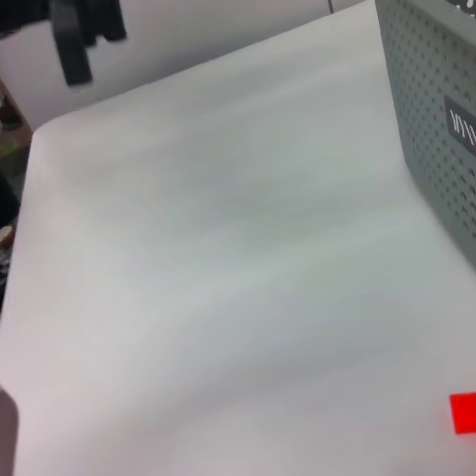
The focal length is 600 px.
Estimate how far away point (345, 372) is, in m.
0.318
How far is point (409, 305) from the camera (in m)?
0.339
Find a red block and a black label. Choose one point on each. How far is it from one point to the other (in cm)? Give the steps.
Red block: at (469, 409), depth: about 27.5 cm
Black label: at (467, 129), depth: about 27.1 cm
Gap across the image: about 12.7 cm
Depth gap = 27.5 - 27.1 = 0.4 cm
Total distance = sqrt(gap across the image^2 + depth gap^2) = sqrt(12.7^2 + 0.4^2) = 12.7 cm
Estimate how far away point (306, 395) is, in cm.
31.4
